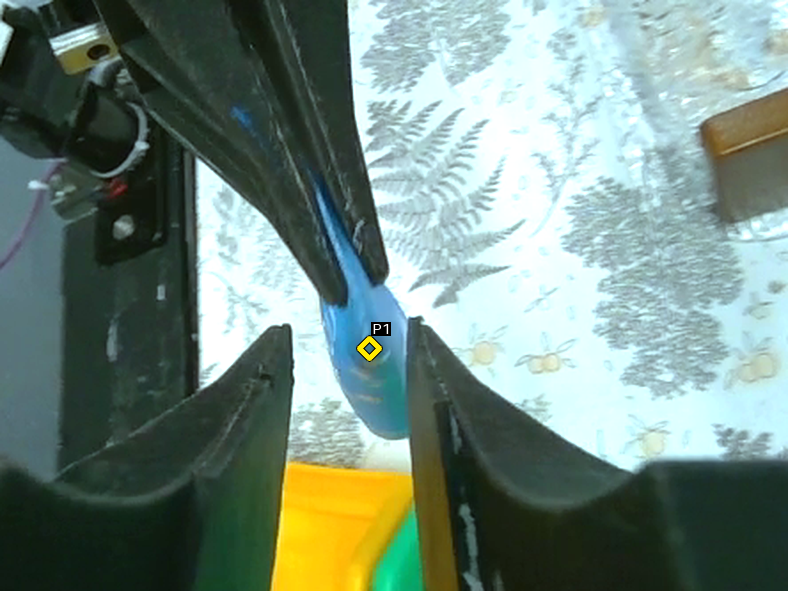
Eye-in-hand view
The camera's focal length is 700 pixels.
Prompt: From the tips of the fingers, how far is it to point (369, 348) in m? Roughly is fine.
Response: 0.02 m.

